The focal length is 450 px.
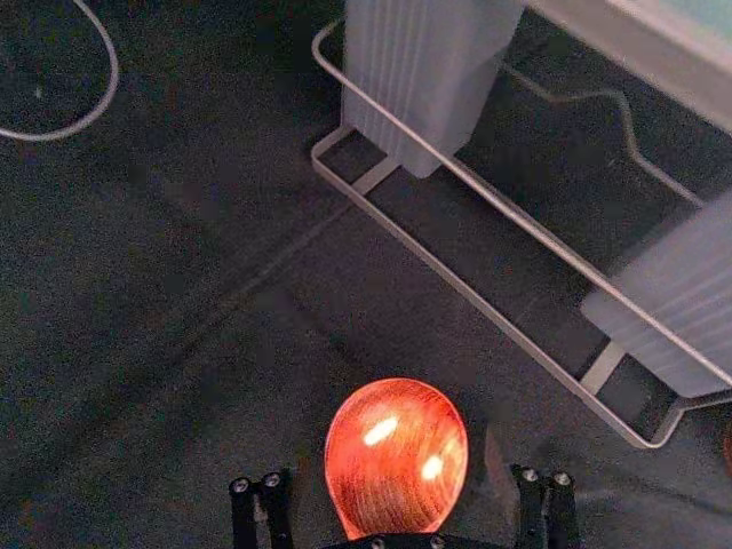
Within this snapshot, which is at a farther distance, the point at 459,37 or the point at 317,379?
the point at 317,379

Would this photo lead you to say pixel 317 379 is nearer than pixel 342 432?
No

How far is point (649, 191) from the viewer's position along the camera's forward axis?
0.290 metres

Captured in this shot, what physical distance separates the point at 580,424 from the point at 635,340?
0.200 feet

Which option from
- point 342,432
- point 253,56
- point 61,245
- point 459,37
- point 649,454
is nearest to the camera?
point 459,37

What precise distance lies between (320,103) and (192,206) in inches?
4.28

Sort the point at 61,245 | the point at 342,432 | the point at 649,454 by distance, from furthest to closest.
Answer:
the point at 61,245 > the point at 649,454 > the point at 342,432

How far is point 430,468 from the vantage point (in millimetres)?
198

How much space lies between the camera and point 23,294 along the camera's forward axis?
236mm

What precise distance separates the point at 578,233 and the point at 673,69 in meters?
0.179

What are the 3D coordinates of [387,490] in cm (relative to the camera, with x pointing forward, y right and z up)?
(19.8, 1.0, -9.5)

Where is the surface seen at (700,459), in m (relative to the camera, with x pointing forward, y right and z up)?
(0.223, 0.167, -0.092)

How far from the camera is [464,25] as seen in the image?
5.89 inches

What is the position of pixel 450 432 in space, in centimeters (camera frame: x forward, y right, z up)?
(19.7, 3.7, -6.9)

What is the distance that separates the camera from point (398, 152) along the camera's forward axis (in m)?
0.222

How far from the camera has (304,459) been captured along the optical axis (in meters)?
0.216

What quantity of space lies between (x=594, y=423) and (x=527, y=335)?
54mm

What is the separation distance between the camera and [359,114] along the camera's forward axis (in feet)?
0.747

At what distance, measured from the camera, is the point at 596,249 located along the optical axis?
270 mm

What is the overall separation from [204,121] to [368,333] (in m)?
0.170

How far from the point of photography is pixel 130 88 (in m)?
0.288

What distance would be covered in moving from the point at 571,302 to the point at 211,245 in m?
0.204

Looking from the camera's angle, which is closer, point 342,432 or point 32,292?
point 342,432
